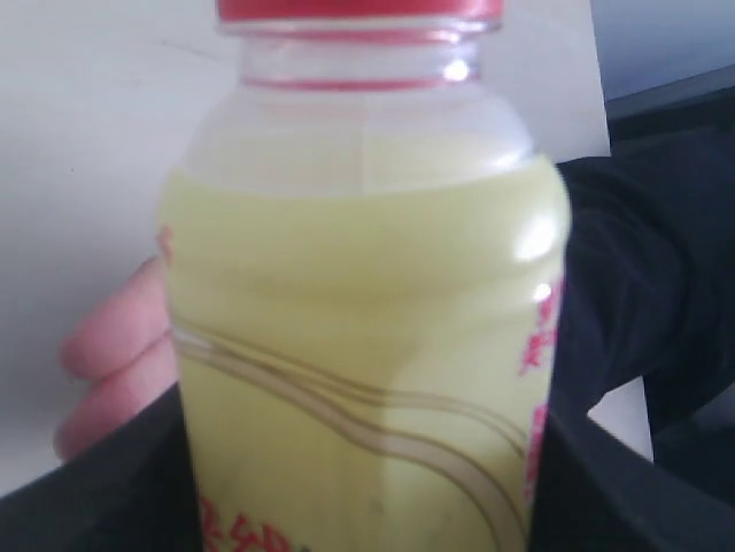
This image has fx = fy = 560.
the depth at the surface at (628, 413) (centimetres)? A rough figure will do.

56 cm or so.

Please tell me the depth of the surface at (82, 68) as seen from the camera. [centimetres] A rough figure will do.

The surface at (82, 68) sits about 24 cm away.

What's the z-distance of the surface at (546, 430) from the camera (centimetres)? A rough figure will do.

Depth: 9 cm.

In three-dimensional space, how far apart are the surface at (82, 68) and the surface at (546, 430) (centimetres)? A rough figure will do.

Somewhere around 23 cm.

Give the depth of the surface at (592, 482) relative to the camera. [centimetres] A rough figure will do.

Its depth is about 7 cm.

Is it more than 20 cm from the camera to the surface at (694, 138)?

yes

